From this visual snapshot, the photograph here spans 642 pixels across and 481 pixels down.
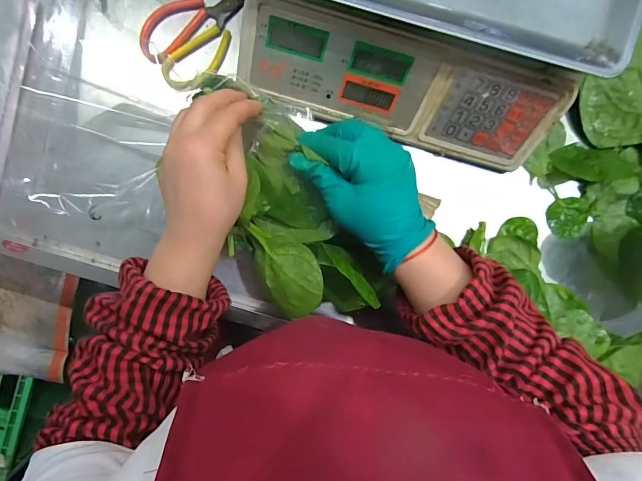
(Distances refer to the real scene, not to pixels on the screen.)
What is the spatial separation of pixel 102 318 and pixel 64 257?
0.180m

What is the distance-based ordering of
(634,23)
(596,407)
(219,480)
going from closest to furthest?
(219,480) → (596,407) → (634,23)

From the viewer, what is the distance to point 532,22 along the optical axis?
359 millimetres

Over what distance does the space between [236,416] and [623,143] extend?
0.503 metres

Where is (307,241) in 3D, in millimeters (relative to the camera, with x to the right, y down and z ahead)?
(-15, 1, 349)

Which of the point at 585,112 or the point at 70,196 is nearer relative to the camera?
the point at 70,196

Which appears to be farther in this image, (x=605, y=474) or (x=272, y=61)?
(x=272, y=61)

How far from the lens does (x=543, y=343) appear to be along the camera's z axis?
0.964 ft

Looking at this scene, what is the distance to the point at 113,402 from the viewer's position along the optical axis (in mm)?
257

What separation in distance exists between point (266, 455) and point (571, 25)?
42.6 cm

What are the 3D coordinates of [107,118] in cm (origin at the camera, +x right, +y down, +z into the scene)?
(-24.0, -13.6, 40.0)

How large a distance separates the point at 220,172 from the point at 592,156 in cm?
41.2

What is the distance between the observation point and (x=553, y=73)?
1.216ft

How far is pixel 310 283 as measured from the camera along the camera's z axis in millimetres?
322

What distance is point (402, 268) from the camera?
312mm

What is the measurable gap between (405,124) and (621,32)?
7.22 inches

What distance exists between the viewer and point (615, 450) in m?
0.249

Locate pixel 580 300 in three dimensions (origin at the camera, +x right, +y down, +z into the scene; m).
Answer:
(0.309, 0.074, 0.474)

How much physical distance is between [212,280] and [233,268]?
83mm

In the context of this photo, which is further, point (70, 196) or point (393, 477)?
point (70, 196)

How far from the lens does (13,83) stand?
0.381m

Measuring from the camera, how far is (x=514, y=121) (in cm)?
40.7

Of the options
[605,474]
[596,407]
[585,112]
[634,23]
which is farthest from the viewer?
[585,112]
